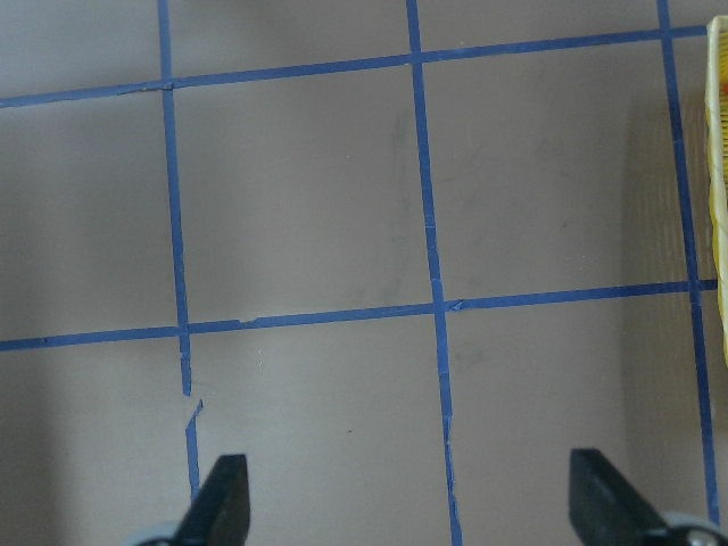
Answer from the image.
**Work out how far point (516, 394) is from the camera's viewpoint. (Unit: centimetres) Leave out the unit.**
49.0

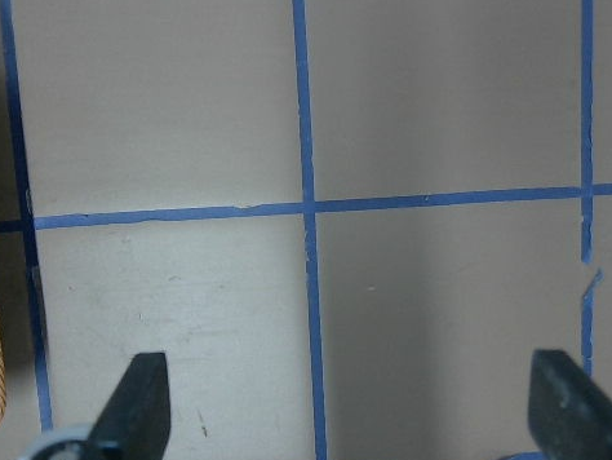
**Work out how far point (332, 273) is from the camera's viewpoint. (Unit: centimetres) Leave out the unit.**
52.3

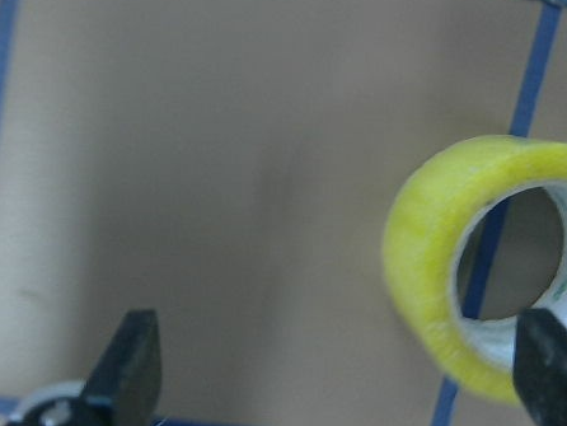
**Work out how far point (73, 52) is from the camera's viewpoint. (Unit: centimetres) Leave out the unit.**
25.9

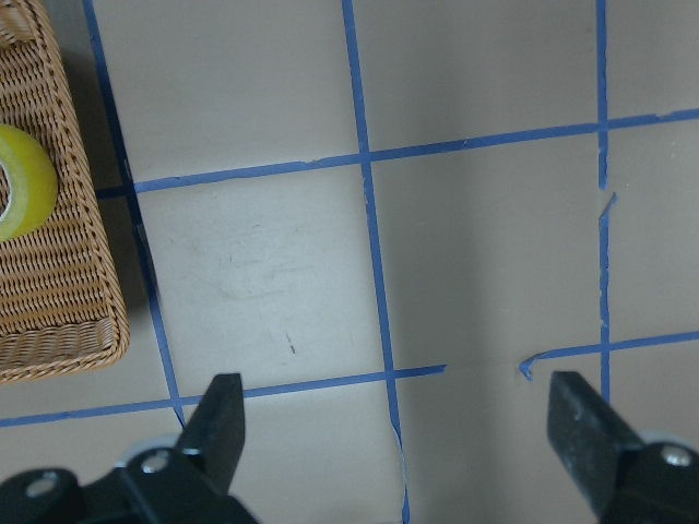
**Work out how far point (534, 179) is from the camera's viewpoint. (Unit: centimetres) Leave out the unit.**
52.1

